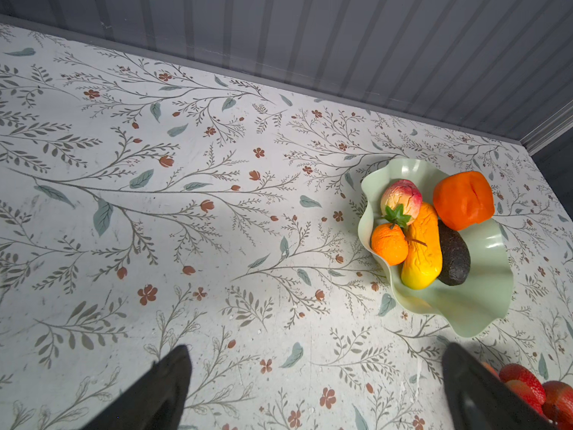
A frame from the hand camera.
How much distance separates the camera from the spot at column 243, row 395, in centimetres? 23.7 centimetres
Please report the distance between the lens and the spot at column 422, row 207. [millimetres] 337 millimetres
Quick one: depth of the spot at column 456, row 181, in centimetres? 30.5 centimetres
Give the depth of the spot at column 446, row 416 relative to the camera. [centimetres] 26.3 centimetres
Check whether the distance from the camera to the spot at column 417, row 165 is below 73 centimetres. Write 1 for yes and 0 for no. 1
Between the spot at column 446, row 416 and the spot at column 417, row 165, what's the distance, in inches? 11.5 inches
